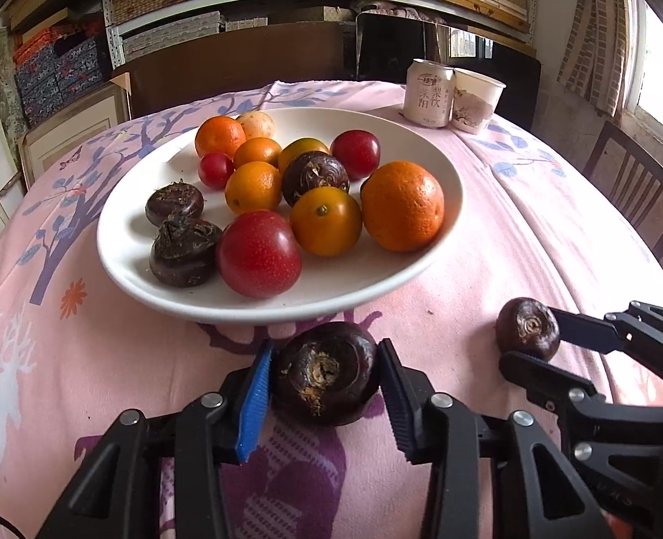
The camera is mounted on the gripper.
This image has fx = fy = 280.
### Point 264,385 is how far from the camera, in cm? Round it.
10 centimetres

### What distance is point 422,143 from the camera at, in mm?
212 millimetres

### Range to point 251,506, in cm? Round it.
8 centimetres

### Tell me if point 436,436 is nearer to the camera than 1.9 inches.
no

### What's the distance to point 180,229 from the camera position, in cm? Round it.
13 centimetres

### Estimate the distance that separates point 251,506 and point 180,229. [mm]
132 millimetres

